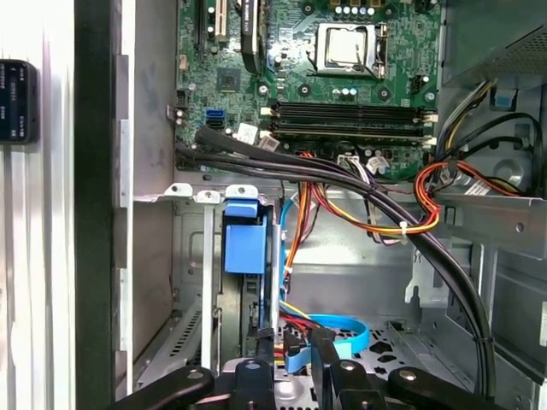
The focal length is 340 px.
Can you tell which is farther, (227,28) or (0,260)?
(0,260)

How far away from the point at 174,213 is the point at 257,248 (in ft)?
0.58

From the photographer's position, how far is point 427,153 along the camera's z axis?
1.029 feet

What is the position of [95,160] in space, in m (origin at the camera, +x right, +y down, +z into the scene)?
(-0.087, -0.024, 0.164)

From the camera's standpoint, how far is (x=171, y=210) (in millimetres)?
328

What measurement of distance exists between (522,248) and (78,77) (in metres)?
0.26

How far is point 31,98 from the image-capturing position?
1.055ft

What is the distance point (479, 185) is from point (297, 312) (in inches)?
7.34

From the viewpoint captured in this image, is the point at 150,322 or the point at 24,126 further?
the point at 24,126

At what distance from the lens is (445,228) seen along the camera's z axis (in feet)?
0.95

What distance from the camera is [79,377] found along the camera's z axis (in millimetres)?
170

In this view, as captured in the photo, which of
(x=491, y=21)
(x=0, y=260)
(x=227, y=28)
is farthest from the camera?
(x=0, y=260)

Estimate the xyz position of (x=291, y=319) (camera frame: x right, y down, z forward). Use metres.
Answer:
(0.012, 0.076, 0.233)

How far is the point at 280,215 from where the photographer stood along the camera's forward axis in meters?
0.27

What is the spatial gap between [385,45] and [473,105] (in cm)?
9.6

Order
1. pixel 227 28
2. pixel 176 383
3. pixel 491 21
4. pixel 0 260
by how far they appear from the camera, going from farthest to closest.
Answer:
pixel 0 260, pixel 227 28, pixel 491 21, pixel 176 383

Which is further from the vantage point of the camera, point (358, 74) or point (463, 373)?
point (358, 74)

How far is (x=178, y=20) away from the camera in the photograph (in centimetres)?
31.3

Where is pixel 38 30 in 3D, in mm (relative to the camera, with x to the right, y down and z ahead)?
(-230, -175, 327)

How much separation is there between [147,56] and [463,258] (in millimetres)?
337

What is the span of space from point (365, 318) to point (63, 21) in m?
0.42

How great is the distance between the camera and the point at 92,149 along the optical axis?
0.537 feet

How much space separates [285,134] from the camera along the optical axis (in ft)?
0.96
